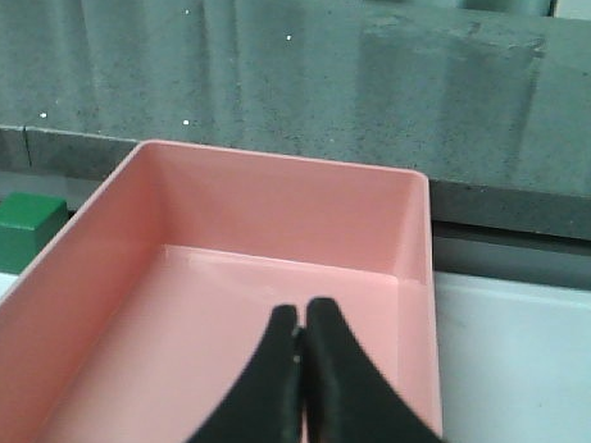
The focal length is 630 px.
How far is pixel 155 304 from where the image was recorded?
0.505 metres

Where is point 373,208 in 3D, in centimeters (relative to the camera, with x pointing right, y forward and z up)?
(6.5, 52.7, 1.1)

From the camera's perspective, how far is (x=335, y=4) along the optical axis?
1.031 meters

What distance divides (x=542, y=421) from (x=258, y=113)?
14.29 inches

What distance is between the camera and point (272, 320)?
0.348 ft

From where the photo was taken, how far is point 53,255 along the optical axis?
39.6 cm

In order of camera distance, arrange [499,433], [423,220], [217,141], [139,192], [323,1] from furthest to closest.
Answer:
[323,1] > [217,141] > [139,192] > [423,220] > [499,433]

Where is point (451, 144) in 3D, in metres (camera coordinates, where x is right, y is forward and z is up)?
(0.146, 0.585, 0.072)

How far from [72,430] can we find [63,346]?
0.052 meters

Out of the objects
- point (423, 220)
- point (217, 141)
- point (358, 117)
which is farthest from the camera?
point (358, 117)

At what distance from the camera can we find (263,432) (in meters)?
0.075

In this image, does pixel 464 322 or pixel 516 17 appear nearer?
pixel 464 322

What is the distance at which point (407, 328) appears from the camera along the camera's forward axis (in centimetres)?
44.8

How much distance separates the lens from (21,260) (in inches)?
20.80

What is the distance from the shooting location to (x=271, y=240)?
557 millimetres

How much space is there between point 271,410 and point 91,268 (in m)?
0.394

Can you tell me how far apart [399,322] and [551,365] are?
0.116 m

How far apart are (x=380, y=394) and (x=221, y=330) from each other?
1.351ft

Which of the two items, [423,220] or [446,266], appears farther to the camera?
[446,266]

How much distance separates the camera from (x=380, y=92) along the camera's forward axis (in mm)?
692

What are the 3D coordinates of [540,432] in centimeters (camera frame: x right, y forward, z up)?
(16.2, 43.2, -13.9)

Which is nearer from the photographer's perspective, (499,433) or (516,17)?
(499,433)

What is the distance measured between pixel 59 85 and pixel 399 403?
633 millimetres
